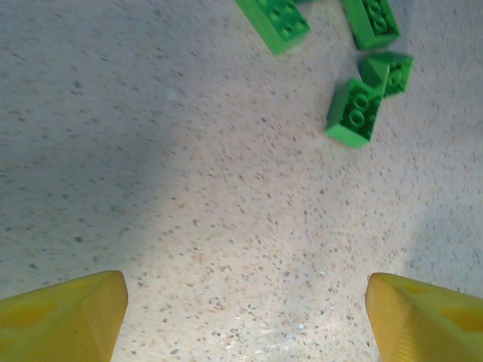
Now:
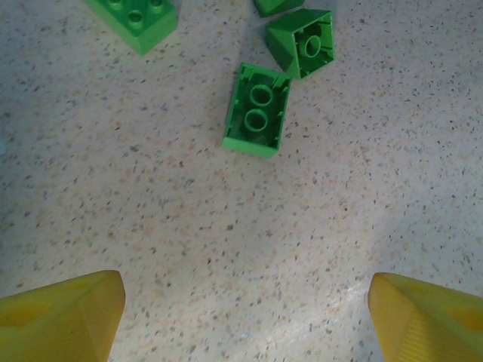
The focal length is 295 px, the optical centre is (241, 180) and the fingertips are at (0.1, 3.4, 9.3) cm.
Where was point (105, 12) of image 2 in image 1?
[263, 20]
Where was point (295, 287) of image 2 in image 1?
[361, 246]
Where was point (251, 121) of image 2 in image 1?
[353, 118]
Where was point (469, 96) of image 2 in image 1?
out of view
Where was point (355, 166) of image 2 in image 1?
[408, 169]
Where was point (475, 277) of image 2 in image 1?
[480, 268]
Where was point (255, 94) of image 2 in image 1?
[357, 100]
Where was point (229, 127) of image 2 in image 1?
[340, 117]
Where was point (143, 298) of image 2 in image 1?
[257, 228]
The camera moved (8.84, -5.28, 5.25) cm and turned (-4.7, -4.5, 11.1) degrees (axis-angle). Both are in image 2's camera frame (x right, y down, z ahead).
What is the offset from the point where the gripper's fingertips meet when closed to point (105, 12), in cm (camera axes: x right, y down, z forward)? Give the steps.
Match in image 1: (263, 20)
Lens distortion: small
Without the rotation = (263, 20) rotated by (4.7, 4.5, -11.1) degrees = (253, -17)
Disparity in x = 253 - 105 = 148 px
Pixels from centre = 253 - 241 = 12 px
Depth = (focal length * move right - pixels from centre * move ahead) / disparity = (295 * 8.84 - 12 * 5.25) / 148 = (2607.8 - 63) / 148 = 2544.8 / 148 = 17.2 cm
Right of the camera ≈ -8.1 cm
Down from the camera ≈ -10.0 cm
From the fingertips = (right, down, depth) - fingertips = (-8.1, -10.0, 17.2) - (0.1, 3.4, 9.3) = (-8.2, -13.4, 7.9) cm
If I closed now, would that point be between the fingertips? no
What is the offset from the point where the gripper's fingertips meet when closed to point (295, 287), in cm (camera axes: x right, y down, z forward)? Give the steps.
Match in image 1: (361, 246)
Lens distortion: small
Without the rotation = (361, 246) rotated by (4.7, 4.5, -11.1) degrees = (396, 196)
Disparity in x = 396 - 295 = 101 px
Pixels from centre = 396 - 241 = 155 px
Depth = (focal length * move right - pixels from centre * move ahead) / disparity = (295 * 8.84 - 155 * 5.25) / 101 = (2607.8 - 813.75) / 101 = 1794.05 / 101 = 17.8 cm
Right of the camera = (x - centre x) * depth / focal length = (295 - 241) * 17.8 / 295 = 3.3 cm
Down from the camera = (y - centre y) * depth / focal length = (287 - 180) * 17.8 / 295 = 6.5 cm
From the fingertips = (right, down, depth) - fingertips = (3.3, 6.5, 17.8) - (0.1, 3.4, 9.3) = (3.2, 3.1, 8.5) cm
If I closed now, would that point be between the fingertips? no
